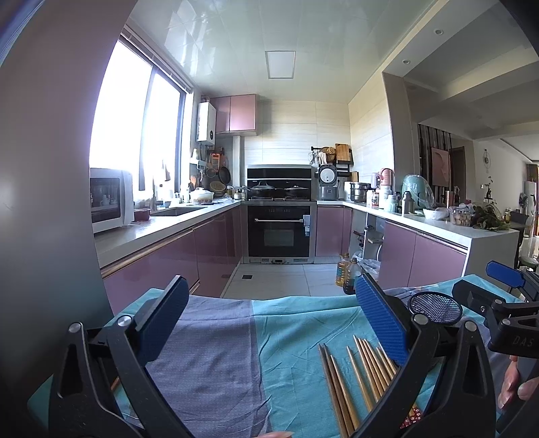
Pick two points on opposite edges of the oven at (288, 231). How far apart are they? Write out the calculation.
True size ≈ 84.6 cm
Opposite edges: (246, 231), (315, 232)
Apparent size = √((315 - 246)² + (232 - 231)²) = 69 px
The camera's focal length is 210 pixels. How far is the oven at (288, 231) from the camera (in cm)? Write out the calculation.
Distance from the camera = focal length × true size / apparent size = 210 × 84.6 / 69 = 257.5 cm
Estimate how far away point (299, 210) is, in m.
2.494
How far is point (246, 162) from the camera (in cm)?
299.1
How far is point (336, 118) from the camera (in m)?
2.800
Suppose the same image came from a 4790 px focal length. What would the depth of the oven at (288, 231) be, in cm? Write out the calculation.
Distance from the camera = focal length × true size / apparent size = 4790 × 84.6 / 69 = 5873.0 cm
